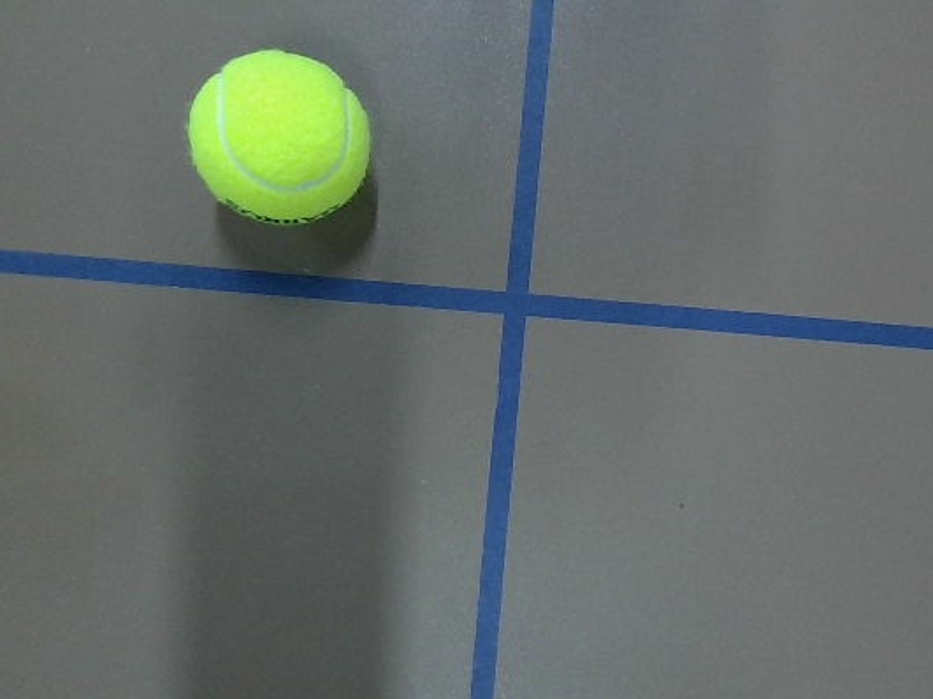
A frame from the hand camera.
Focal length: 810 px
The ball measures 6.5cm across.
